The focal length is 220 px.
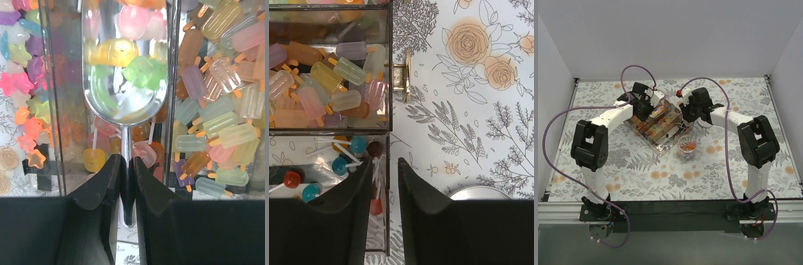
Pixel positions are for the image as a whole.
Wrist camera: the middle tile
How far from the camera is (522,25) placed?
0.683 feet

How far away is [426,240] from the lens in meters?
0.056

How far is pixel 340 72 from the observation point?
0.571 feet

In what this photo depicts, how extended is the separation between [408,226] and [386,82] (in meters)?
0.110

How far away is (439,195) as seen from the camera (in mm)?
84

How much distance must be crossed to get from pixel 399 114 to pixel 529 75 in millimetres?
127

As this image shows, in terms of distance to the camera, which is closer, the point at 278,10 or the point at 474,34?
the point at 278,10

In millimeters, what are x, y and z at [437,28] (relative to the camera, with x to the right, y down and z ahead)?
(32, -95, 201)

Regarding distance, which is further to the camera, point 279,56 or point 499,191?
point 499,191

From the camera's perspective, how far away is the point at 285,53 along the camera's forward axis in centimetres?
17.4

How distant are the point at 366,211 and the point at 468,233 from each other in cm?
9.6

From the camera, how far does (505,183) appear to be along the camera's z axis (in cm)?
21.0

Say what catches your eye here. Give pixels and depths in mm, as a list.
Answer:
- red lollipop [375, 206]: 194 mm

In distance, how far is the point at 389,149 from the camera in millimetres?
195

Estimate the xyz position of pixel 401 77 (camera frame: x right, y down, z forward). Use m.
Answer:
(0.000, -0.050, 0.199)

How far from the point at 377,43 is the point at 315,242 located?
0.547 feet

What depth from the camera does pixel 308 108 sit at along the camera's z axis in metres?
0.174
